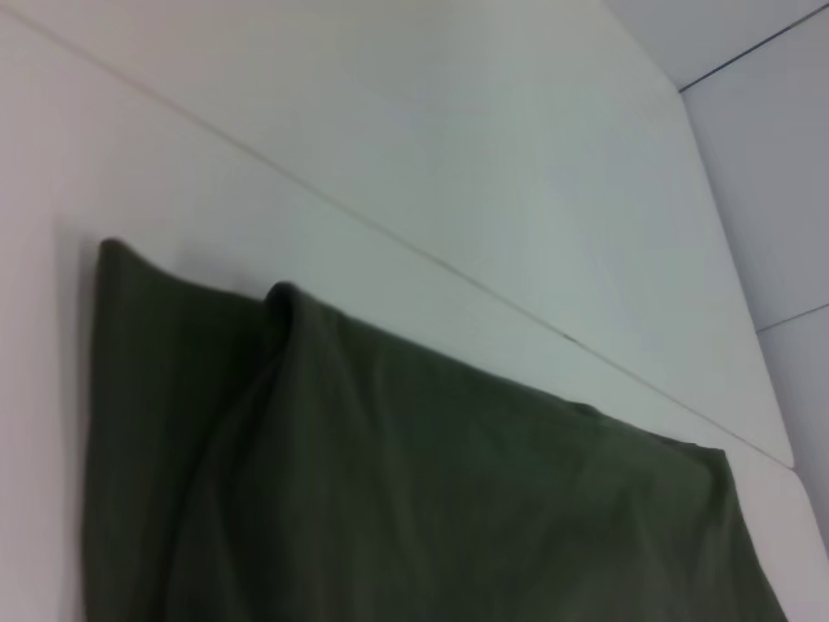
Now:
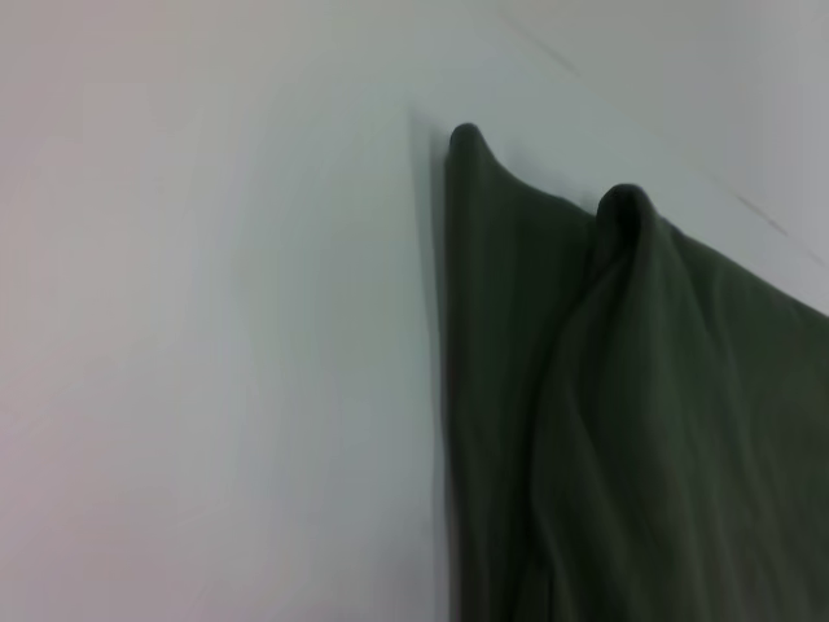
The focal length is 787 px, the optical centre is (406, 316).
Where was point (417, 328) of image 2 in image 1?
[51, 453]
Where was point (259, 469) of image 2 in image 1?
out of view
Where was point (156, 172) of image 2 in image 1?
out of view
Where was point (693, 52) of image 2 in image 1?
[398, 128]
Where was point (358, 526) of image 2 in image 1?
out of view
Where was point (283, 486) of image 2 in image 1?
out of view
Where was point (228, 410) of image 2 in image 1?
out of view
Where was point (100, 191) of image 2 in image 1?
out of view
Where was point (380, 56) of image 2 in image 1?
[23, 176]
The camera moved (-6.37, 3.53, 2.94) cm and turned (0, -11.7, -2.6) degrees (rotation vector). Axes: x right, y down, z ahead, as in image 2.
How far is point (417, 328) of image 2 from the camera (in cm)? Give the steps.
Match in image 1: (51, 453)
Lens distortion: small
Corrected for the turn = (51, 453) rotated by (0, 11.7, 2.6) degrees = (225, 432)
Parallax in x = 225 - 417 = -192 px
Pixels from centre = 225 - 406 = -181 px
Depth = (focal length * move right - pixels from centre * move ahead) / parallax = (787 * (-6.37) - (-181) * 2.94) / (-192) = (-5013.19 - (-532.14)) / (-192) = -4481.05 / (-192) = 23.3 cm
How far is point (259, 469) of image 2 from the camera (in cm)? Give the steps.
Match in image 1: out of view, so can't triangulate
Depth by eye: about 18.8 cm
